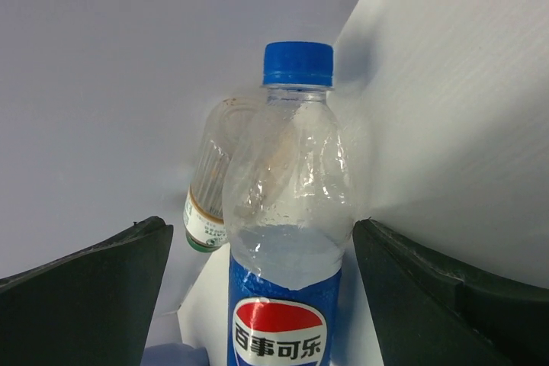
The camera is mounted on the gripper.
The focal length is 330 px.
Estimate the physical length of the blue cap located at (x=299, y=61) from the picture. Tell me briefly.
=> Around 27 mm, longest side.
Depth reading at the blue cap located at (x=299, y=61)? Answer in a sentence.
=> It's roughly 122 mm from the lens.
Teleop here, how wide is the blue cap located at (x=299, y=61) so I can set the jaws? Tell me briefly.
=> Best guess: 16 mm.
